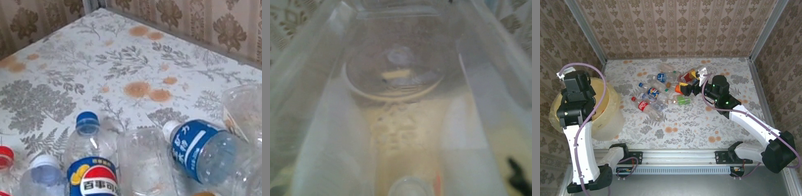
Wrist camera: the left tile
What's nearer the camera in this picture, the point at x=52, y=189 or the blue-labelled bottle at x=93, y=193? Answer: The blue-labelled bottle at x=93, y=193
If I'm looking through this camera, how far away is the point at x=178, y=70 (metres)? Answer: ~0.638 metres
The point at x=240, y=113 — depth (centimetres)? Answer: ~47.9 centimetres
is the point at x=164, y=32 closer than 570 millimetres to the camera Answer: Nope
